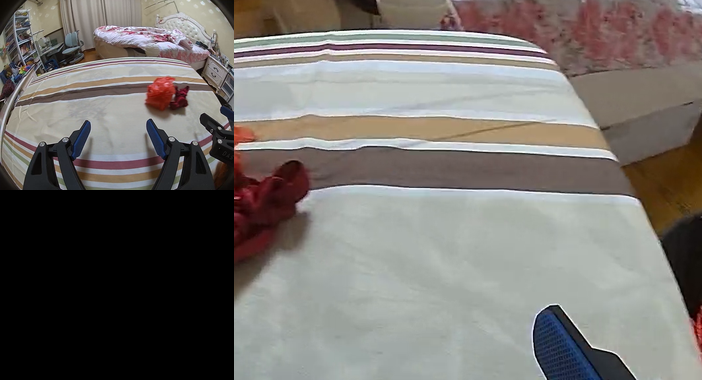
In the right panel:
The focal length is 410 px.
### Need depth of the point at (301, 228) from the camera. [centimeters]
16.2 centimeters or so.

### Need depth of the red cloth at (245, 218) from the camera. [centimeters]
13.9 centimeters or so.

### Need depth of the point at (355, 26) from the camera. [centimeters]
67.7 centimeters or so.

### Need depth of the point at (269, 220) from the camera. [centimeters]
14.7 centimeters or so.

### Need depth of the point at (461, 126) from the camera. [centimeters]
23.0 centimeters or so.

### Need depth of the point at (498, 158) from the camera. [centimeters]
21.5 centimeters or so.

